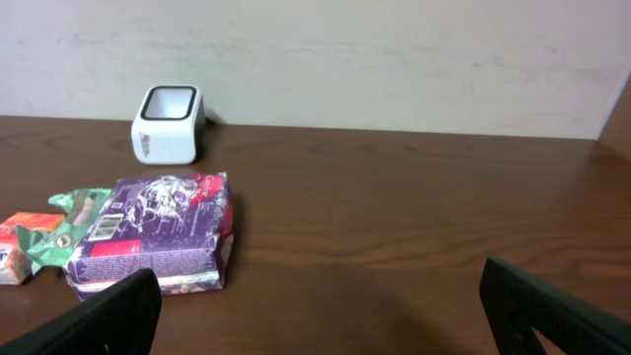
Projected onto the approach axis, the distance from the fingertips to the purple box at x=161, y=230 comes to 15 centimeters.
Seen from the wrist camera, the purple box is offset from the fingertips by 13 centimeters to the left.
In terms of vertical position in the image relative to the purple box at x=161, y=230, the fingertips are further down.
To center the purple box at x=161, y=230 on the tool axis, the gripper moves 13 centimeters to the left and 8 centimeters down.
